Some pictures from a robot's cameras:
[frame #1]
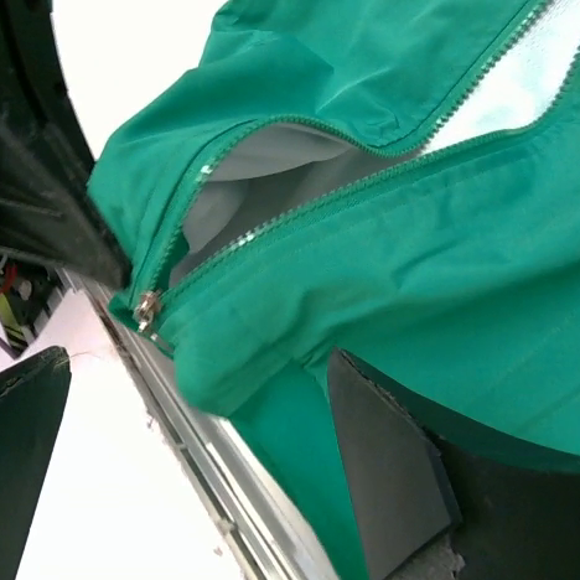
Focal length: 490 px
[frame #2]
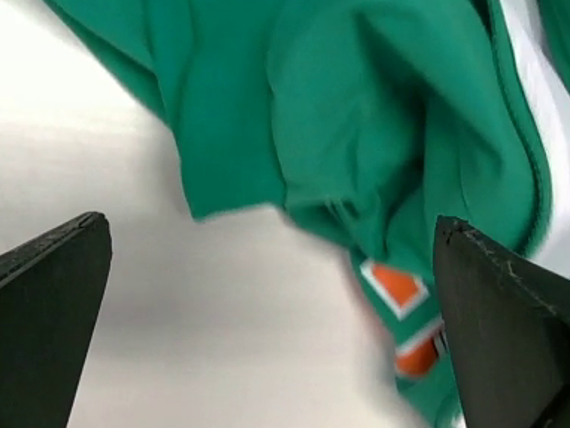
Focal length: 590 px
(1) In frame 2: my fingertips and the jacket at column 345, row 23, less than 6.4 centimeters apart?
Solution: no
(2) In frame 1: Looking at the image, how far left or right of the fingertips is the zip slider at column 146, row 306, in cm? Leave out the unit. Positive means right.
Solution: -2
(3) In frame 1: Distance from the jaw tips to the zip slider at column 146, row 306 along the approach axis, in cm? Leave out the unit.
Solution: 4
